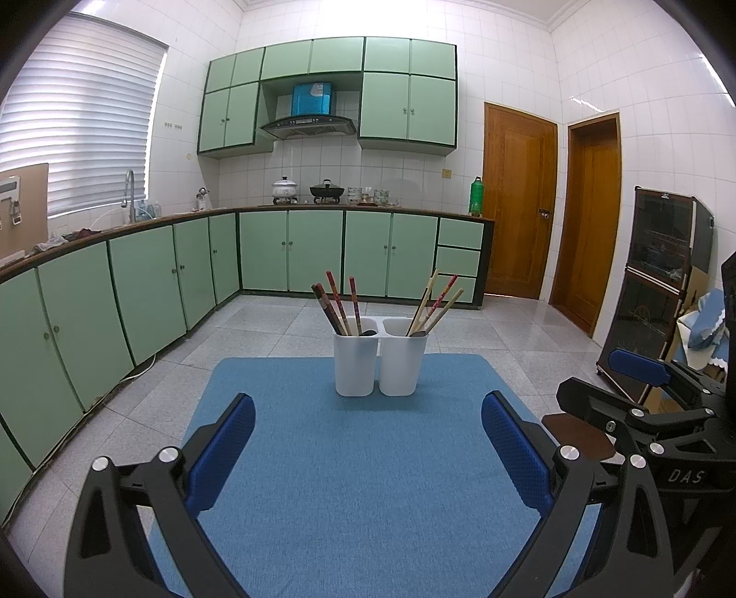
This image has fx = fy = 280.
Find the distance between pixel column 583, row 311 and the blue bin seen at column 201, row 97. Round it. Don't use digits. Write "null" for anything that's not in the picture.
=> null
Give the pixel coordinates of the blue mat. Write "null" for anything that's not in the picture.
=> column 368, row 483
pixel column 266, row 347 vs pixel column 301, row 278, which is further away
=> Pixel column 301, row 278
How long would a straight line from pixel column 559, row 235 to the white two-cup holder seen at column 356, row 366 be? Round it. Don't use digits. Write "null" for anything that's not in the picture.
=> Two hundred ninety-six centimetres
